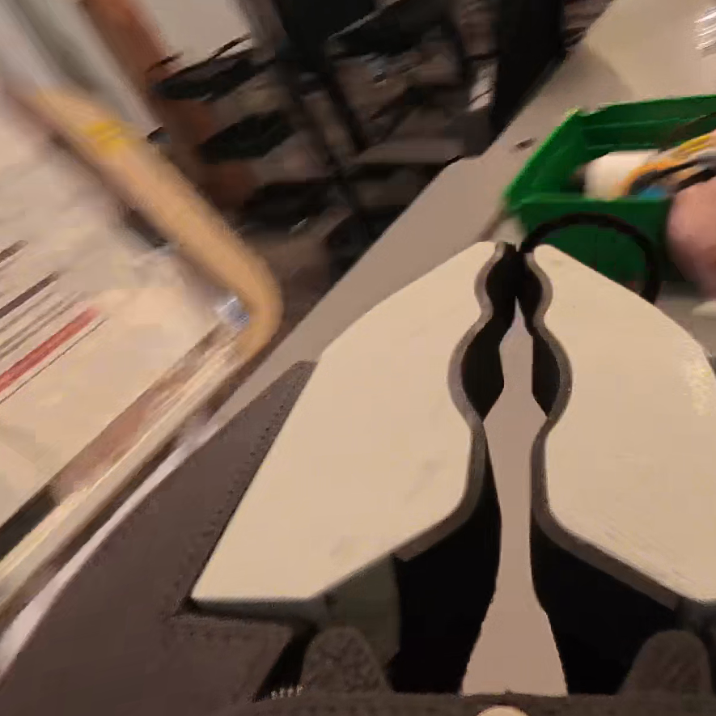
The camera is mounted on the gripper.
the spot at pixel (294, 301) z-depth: 239.8 cm
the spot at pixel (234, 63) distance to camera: 246.2 cm
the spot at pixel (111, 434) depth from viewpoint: 48.2 cm
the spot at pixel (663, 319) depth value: 9.6 cm
